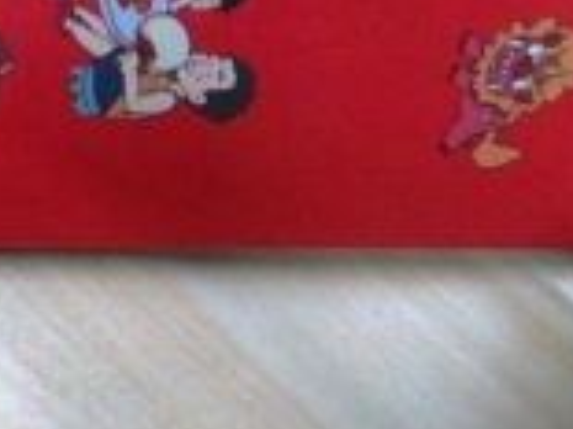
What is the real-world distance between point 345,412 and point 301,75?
48 millimetres

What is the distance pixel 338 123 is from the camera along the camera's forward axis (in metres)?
0.095

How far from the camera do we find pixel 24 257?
91mm

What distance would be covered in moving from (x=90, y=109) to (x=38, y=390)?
1.66 inches

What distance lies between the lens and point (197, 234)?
0.099 metres

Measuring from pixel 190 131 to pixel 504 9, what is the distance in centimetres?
3.7

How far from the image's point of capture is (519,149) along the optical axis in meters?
0.099

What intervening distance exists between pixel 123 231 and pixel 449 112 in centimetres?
4.1

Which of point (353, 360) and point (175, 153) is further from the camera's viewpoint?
point (353, 360)

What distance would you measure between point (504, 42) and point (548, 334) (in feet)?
0.114

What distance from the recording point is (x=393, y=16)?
8.9cm

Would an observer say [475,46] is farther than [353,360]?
No

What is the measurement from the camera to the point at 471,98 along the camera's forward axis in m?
0.095

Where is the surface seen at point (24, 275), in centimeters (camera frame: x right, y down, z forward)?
(-3.0, 0.7, 9.1)

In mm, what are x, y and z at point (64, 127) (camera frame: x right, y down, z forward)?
(-26, -10, 90)

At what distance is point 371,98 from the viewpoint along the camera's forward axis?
94 millimetres

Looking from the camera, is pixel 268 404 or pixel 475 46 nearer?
pixel 475 46

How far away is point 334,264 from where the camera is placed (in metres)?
0.098

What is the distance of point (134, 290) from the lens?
0.308 feet

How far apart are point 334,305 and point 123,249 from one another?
1.04 inches

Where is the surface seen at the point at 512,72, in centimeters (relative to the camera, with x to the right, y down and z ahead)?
(2.5, -1.6, 9.4)
